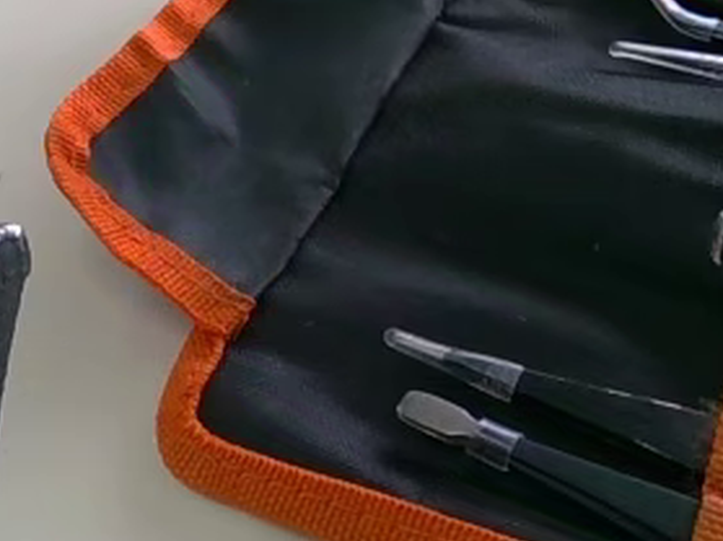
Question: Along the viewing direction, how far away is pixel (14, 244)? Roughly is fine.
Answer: 4 inches.

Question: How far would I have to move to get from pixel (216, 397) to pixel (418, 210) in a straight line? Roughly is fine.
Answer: 2 inches.

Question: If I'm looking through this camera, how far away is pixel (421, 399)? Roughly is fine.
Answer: 7 inches.

